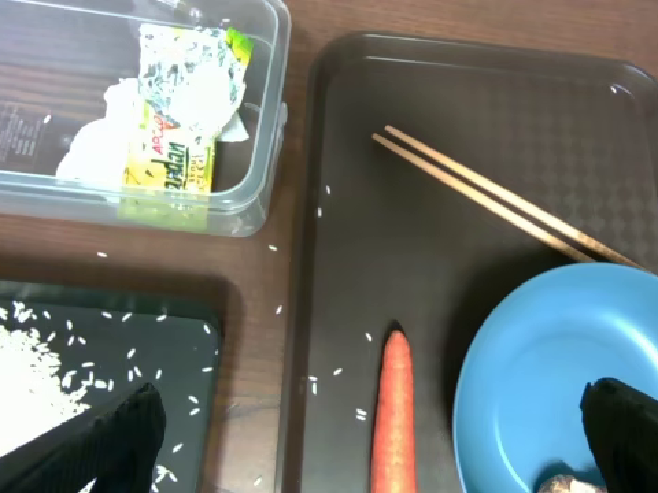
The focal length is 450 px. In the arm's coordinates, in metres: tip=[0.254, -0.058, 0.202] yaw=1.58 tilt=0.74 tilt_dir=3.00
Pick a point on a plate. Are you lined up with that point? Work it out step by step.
Plate: pixel (595, 322)
Spot straight below the gripper: (329, 381)
Gap right in the image ≈ 0.185 m
Gap up in the image ≈ 0.040 m
Image right, in the arm's axes = (cos(yaw), sin(yaw)) = (cos(1.58), sin(1.58)) = (-0.009, 1.000)
Image up, in the arm's axes = (-sin(yaw), cos(yaw)) = (-1.000, -0.009)
Move = gap right * image right + gap up * image up = 0.185 * (-0.009, 1.000) + 0.040 * (-1.000, -0.009) = (-0.042, 0.185) m
New position = tip + move = (0.254, -0.058) + (-0.042, 0.185) = (0.212, 0.127) m
Distance to move = sqrt((-0.042)^2 + 0.185^2) = 0.190 m
Lined up (within 0.02 m)? 0.190 >= 0.02, so no
